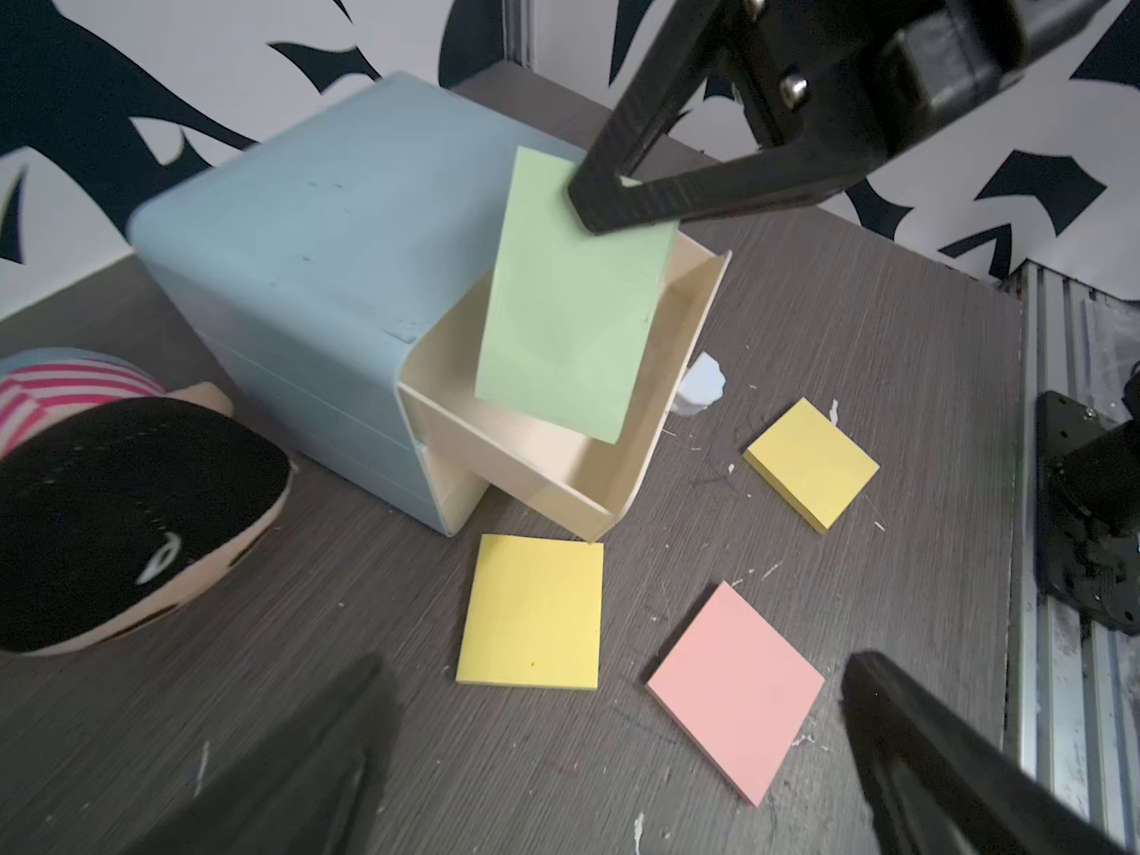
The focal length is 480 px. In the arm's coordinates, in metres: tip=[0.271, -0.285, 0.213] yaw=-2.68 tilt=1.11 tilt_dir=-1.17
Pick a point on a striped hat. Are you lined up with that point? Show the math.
Striped hat: at (60, 381)
Spot straight below the gripper: (563, 752)
Offset right in the picture ~ -0.271 m
Offset up in the picture ~ 0.144 m
Picture right, in the arm's axes = (cos(yaw), sin(yaw)) = (cos(-2.68), sin(-2.68)) = (-0.895, -0.445)
Picture up, in the arm's axes = (-sin(yaw), cos(yaw)) = (0.445, -0.895)
Move = offset right * picture right + offset up * picture up = -0.271 * (-0.895, -0.445) + 0.144 * (0.445, -0.895) = (0.307, -0.008) m
Goal = tip + move = (0.271, -0.285) + (0.307, -0.008) = (0.578, -0.293) m
Distance to move = sqrt(0.307**2 + (-0.008)**2) = 0.307 m
Lined up (within 0.02 m)? 0.307 >= 0.02, so no
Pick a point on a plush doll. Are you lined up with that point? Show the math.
Plush doll: at (117, 491)
Spot straight below the gripper: (563, 752)
Offset right in the picture ~ -0.197 m
Offset up in the picture ~ 0.080 m
Picture right, in the arm's axes = (cos(yaw), sin(yaw)) = (cos(-2.68), sin(-2.68)) = (-0.895, -0.445)
Picture up, in the arm's axes = (-sin(yaw), cos(yaw)) = (0.445, -0.895)
Move = offset right * picture right + offset up * picture up = -0.197 * (-0.895, -0.445) + 0.080 * (0.445, -0.895) = (0.212, 0.016) m
Goal = tip + move = (0.271, -0.285) + (0.212, 0.016) = (0.483, -0.269) m
Distance to move = sqrt(0.212**2 + 0.016**2) = 0.213 m
Lined up (within 0.02 m)? 0.213 >= 0.02, so no
